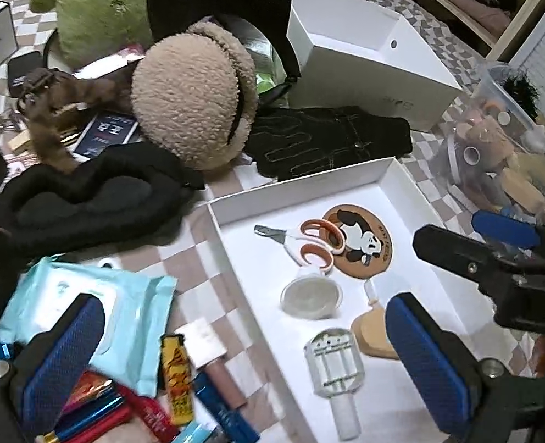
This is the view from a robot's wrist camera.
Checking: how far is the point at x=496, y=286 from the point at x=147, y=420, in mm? About 262 mm apart.
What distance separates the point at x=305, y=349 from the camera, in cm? 30.5 cm from the camera.
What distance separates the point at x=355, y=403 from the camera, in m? 0.289 m from the camera.
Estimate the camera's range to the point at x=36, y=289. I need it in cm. Somewhere near 22.9 cm.
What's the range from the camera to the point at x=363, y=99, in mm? 480 mm.
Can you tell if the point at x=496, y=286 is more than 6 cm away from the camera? Yes.
